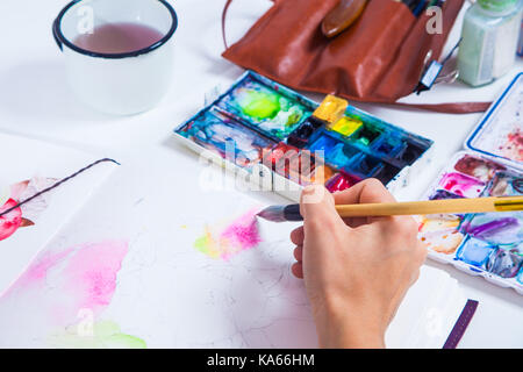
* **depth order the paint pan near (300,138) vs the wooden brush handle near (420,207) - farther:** the paint pan
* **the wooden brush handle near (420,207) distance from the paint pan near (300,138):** 19.2 cm
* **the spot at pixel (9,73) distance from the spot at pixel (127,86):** 13.5 cm
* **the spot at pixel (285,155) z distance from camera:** 80.7 cm
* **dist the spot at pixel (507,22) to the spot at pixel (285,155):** 22.3 cm
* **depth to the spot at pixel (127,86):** 82.7 cm
